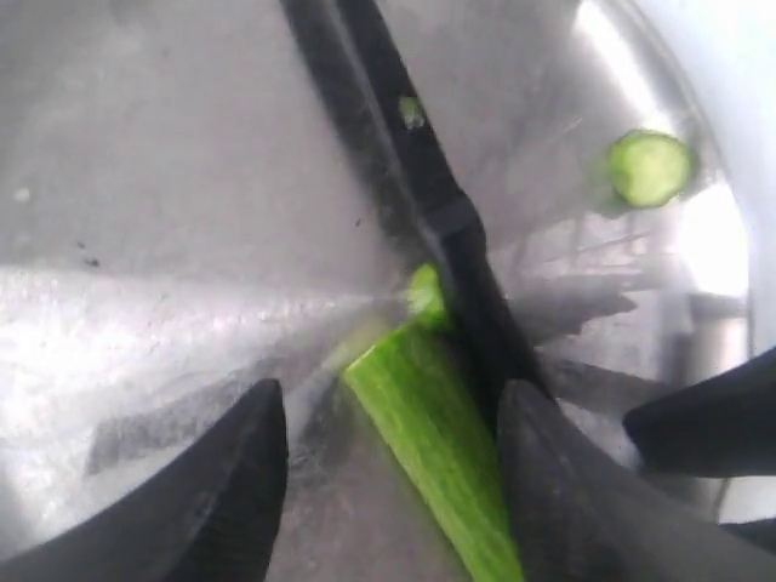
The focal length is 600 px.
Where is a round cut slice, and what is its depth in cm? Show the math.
Position in the image: (649, 167)
Edges: (606, 169), (691, 169)
Span in the image = 691 − 606 = 85 px
Actual span ≈ 3.2 cm
Distance = focal length × actual span ÷ span in the image = 600 × 3.2 ÷ 85 = 22.6 cm
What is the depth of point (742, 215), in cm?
23.9
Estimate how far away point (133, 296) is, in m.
0.15
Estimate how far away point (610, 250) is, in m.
0.20
